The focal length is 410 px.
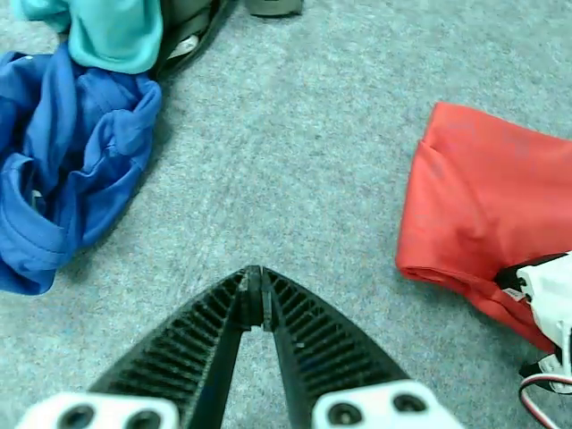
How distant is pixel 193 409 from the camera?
77 mm

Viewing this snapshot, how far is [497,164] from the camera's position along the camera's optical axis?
30.4cm

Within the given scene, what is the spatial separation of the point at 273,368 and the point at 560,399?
0.204 meters

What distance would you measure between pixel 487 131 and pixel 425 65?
69 millimetres

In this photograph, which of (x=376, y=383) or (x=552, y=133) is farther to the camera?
(x=552, y=133)

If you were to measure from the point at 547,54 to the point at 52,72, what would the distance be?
1.209 ft

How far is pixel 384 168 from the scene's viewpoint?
30.8 centimetres

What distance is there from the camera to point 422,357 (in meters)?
0.288

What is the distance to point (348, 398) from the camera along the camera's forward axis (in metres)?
0.075

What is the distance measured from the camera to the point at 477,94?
0.315 meters

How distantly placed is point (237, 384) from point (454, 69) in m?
0.287

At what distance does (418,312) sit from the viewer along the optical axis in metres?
0.293

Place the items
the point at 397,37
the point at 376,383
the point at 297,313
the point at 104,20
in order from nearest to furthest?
1. the point at 376,383
2. the point at 297,313
3. the point at 104,20
4. the point at 397,37

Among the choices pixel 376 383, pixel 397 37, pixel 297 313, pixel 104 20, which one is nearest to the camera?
pixel 376 383

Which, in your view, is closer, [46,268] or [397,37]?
[46,268]

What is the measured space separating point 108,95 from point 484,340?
1.041 feet

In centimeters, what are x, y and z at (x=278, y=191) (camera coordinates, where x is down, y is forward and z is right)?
(-1.4, 30.6, 0.3)

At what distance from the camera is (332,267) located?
29.8 centimetres

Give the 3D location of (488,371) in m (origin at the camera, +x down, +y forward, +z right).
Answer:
(0.114, 0.287, 0.150)

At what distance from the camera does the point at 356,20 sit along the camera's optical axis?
0.325 metres

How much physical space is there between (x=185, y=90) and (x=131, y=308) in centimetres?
16.9

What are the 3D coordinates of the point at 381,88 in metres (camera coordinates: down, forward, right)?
(-0.094, 0.316, 0.083)
